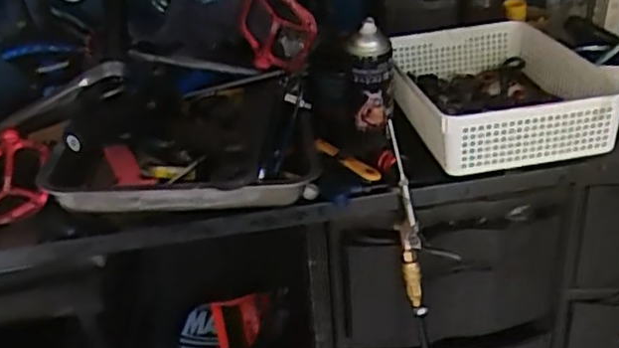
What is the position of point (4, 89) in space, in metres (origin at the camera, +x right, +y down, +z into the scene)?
(-0.469, -0.130, 1.065)

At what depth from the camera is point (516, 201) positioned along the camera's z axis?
2.776ft

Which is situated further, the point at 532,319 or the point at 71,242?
the point at 532,319

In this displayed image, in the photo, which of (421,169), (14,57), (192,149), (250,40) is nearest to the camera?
(192,149)

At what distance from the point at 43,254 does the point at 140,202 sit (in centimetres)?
14.9

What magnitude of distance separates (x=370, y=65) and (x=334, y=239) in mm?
225

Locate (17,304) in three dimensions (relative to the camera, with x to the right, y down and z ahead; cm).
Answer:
(-36.0, 16.1, 86.5)

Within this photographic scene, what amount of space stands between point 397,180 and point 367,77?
0.141 metres

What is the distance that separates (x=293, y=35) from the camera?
1.051 m

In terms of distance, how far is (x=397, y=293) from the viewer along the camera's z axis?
0.879 meters

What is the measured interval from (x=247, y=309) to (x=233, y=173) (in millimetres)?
822

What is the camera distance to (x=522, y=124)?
77.4 cm

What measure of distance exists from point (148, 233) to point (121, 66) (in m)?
0.192

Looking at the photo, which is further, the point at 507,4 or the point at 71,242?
the point at 507,4

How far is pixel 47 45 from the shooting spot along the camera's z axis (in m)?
1.036

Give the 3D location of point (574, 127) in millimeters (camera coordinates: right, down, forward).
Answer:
(322, -56, 793)

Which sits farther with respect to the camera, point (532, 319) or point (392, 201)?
point (532, 319)

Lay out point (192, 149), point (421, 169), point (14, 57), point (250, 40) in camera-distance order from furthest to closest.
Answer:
1. point (14, 57)
2. point (250, 40)
3. point (421, 169)
4. point (192, 149)

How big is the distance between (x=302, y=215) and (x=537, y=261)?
34.8cm

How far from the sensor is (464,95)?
0.998m

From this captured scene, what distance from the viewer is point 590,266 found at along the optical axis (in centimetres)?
96.3

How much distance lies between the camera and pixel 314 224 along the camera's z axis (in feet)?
2.704

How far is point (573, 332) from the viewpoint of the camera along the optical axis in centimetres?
103.7
